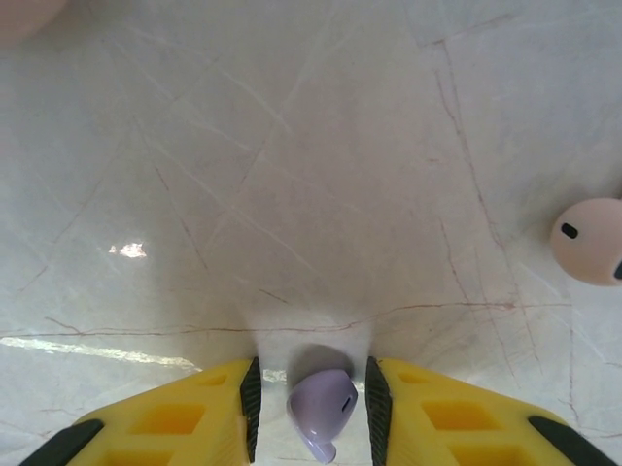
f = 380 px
> distance left right from fingers to the small lilac stemmed plastic earbud at (321, 403)? Answer in cm.
0.2 centimeters right to line up with the small lilac stemmed plastic earbud at (321, 403).
> I want to know how far the small lilac stemmed plastic earbud at (321, 403) is from the camera. Answer in cm.
Somewhere near 8.5 centimeters.
